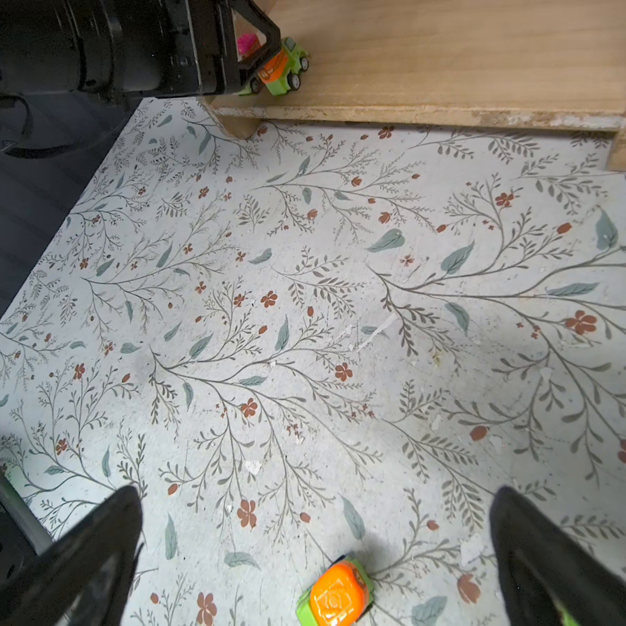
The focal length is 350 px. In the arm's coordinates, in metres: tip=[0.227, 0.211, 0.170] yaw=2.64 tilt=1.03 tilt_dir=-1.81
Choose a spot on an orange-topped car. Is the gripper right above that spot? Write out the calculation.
Orange-topped car: at (336, 601)
Where the gripper would land: (413, 507)
Gap right in the picture ≈ -0.042 m
Gap up in the picture ≈ -0.041 m
Picture right, in the arm's axes = (cos(yaw), sin(yaw)) = (cos(2.64), sin(2.64)) = (-0.877, 0.481)
Picture up, in the arm's axes = (-sin(yaw), cos(yaw)) = (-0.481, -0.877)
Move = gap right · picture right + gap up · picture up = -0.042 · (-0.877, 0.481) + (-0.041) · (-0.481, -0.877) = (0.057, 0.016) m
Target = tip + move = (0.227, 0.211) + (0.057, 0.016) = (0.284, 0.227) m
Length of the move = √(0.057² + 0.016²) = 0.059 m
Lined up (within 0.02 m)? 0.059 ≥ 0.02, so no
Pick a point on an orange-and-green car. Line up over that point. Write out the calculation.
Orange-and-green car: at (280, 72)
Where the gripper would land: (413, 507)
Gap right in the picture ≈ -0.058 m
Gap up in the picture ≈ 0.330 m
Picture right, in the arm's axes = (cos(yaw), sin(yaw)) = (cos(2.64), sin(2.64)) = (-0.877, 0.481)
Picture up, in the arm's axes = (-sin(yaw), cos(yaw)) = (-0.481, -0.877)
Move = gap right · picture right + gap up · picture up = -0.058 · (-0.877, 0.481) + 0.330 · (-0.481, -0.877) = (-0.108, -0.317) m
Target = tip + move = (0.227, 0.211) + (-0.108, -0.317) = (0.119, -0.106) m
Length of the move = √((-0.108)² + (-0.317)²) = 0.335 m
Lined up to begin with (within 0.02 m)? 0.335 ≥ 0.02, so no
